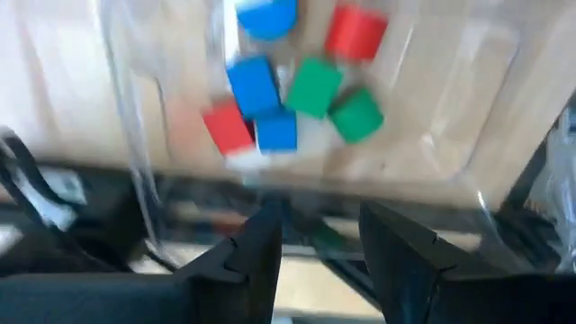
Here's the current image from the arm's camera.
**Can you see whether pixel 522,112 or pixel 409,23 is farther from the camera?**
Pixel 522,112.

